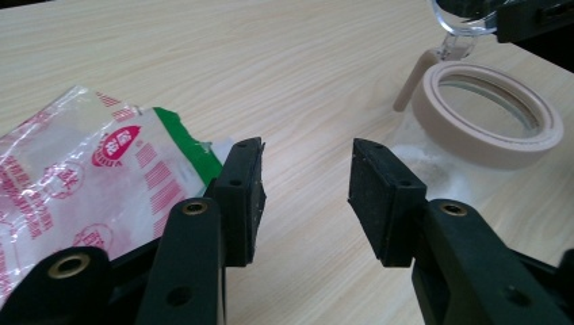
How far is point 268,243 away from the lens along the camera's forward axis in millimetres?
197

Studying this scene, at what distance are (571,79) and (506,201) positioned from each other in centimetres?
27.2

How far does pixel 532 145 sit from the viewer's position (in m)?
0.147

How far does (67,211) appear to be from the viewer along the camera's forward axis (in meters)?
0.140

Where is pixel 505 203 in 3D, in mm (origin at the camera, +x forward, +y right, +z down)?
(240, 182, 35)

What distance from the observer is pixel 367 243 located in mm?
204

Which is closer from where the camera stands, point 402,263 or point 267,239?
point 402,263

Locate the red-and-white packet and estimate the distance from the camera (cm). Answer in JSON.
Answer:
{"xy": [95, 176], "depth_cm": 14.7}

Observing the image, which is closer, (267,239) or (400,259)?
(400,259)

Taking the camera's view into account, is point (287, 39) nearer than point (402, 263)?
No

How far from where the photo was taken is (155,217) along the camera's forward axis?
13.2cm

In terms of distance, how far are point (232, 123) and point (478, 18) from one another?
0.193 metres

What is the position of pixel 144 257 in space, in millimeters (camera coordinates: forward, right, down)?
(67, -33, 22)

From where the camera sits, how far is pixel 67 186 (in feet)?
0.479

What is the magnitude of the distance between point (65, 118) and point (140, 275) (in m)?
0.126

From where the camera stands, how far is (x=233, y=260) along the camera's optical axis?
82 millimetres

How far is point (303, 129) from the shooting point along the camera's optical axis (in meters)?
0.266

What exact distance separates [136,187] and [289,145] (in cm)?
13.7
